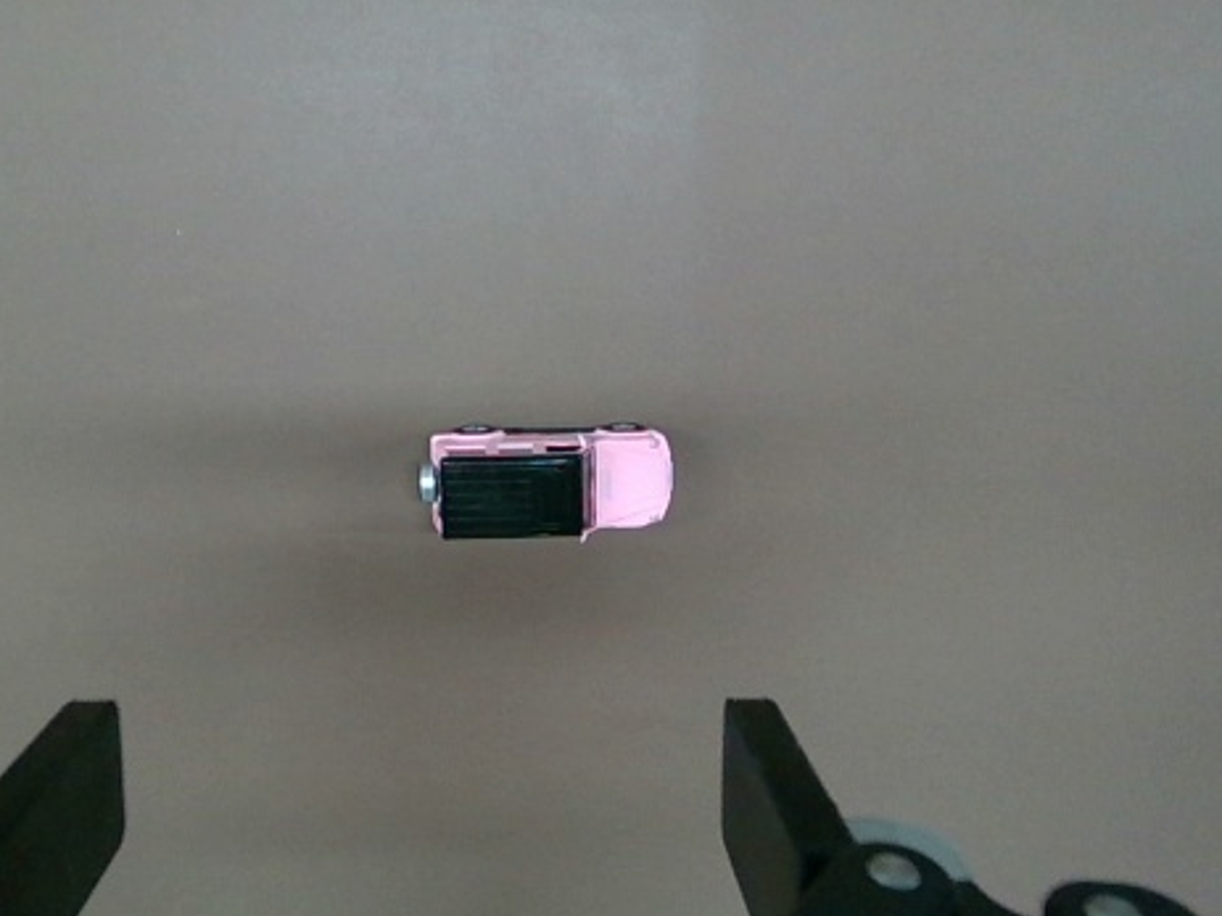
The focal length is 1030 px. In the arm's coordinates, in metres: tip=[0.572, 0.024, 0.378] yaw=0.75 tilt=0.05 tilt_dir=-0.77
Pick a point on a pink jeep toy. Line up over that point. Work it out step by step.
Pink jeep toy: pixel (494, 481)
Spot straight below the gripper: (467, 348)
Offset right in the picture ~ 0.013 m
Offset up in the picture ~ -0.060 m
Picture right, in the arm's axes = (cos(yaw), sin(yaw)) = (cos(0.75), sin(0.75)) = (0.732, 0.682)
Picture up, in the arm's axes = (-sin(yaw), cos(yaw)) = (-0.682, 0.732)
Move = offset right * picture right + offset up * picture up = 0.013 * (0.732, 0.682) + (-0.060) * (-0.682, 0.732) = (0.050, -0.035) m
New position = tip + move = (0.572, 0.024) + (0.050, -0.035) = (0.622, -0.011) m
Distance to move = sqrt(0.050**2 + (-0.035)**2) = 0.061 m
Lined up already (within 0.02 m)? 0.061 >= 0.02, so no
